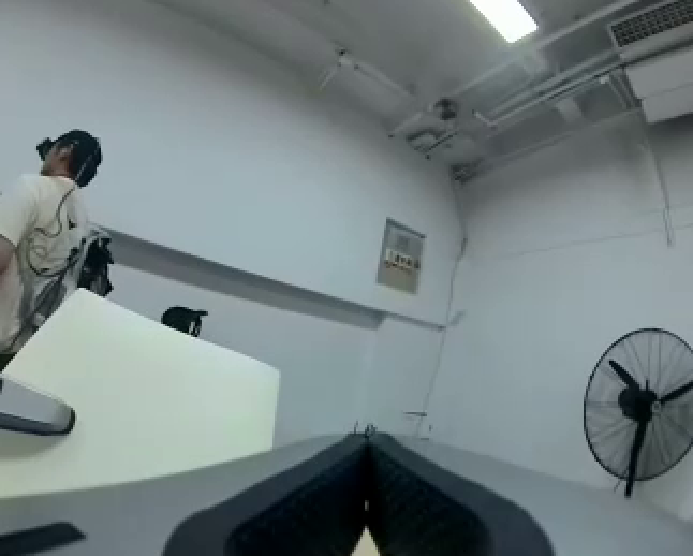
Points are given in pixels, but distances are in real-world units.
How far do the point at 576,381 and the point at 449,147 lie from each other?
2.159 meters

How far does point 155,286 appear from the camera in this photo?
175.8 cm

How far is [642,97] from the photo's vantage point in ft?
4.594

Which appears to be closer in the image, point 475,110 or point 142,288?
point 142,288

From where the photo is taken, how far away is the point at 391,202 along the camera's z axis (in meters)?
2.579

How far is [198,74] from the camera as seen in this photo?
1835 millimetres

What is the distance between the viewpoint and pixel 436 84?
7.457 ft

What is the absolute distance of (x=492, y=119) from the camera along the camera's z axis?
225.2 centimetres

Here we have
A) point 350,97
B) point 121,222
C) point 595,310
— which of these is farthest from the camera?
point 350,97

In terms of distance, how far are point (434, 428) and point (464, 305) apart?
1077 millimetres

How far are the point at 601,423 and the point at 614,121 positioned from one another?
2117 mm

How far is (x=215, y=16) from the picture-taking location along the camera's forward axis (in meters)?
1.805

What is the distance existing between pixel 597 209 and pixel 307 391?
2446 mm

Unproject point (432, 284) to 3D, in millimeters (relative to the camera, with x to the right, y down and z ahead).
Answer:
(743, 57, 2747)

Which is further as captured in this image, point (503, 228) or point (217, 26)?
point (503, 228)

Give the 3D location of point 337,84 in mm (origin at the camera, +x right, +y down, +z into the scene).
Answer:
(-80, -1511, 2321)

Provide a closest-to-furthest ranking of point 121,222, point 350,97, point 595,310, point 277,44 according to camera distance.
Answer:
point 121,222
point 595,310
point 277,44
point 350,97

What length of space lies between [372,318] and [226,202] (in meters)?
1.375

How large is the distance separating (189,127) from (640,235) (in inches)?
115.84

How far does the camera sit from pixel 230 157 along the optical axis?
1930mm

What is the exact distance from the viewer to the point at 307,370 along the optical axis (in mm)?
2223

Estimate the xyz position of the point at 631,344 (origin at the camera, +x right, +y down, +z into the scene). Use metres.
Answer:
(1.495, 0.357, 1.341)
